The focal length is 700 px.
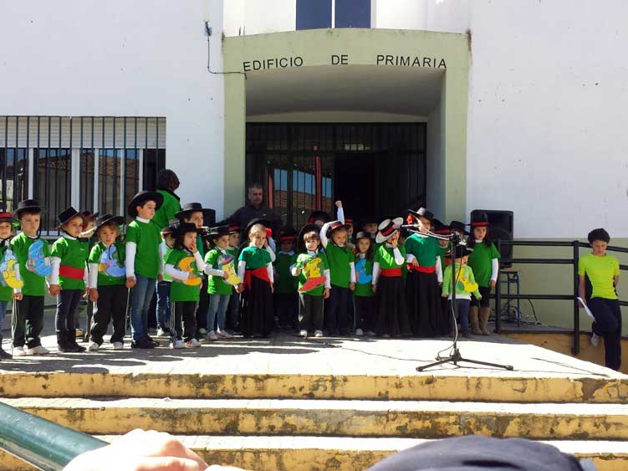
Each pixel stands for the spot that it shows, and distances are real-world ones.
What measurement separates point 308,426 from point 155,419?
1.17m

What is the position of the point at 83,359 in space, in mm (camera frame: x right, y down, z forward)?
(-2157, 1157, 6439)

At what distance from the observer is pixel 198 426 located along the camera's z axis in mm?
5302

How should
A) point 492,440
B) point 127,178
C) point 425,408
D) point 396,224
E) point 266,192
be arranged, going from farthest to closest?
point 266,192, point 127,178, point 396,224, point 425,408, point 492,440

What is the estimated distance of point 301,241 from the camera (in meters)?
9.10

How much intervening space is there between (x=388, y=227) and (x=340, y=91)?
12.6 ft

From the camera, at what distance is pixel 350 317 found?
949 cm

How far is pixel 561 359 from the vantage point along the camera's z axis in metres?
6.79

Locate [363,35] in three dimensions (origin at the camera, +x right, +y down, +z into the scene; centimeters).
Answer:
(70, -286, 1002)

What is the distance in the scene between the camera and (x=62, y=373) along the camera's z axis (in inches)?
222

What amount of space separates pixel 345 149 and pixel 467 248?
5.41 meters

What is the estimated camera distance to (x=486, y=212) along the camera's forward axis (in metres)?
10.1

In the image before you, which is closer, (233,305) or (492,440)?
(492,440)

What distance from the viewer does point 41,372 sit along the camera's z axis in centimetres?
567

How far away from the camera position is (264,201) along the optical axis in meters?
12.1

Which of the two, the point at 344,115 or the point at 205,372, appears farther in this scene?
the point at 344,115

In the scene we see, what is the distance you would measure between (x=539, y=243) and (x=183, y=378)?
5.58 metres

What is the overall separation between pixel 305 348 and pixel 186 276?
1.50m

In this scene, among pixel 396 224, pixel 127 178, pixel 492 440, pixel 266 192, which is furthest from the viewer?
pixel 266 192

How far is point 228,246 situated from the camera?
8.76 m

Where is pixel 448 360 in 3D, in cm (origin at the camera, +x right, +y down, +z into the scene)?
(119, 111, 622)

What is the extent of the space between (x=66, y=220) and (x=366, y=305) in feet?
13.1

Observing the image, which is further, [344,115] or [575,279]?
[344,115]
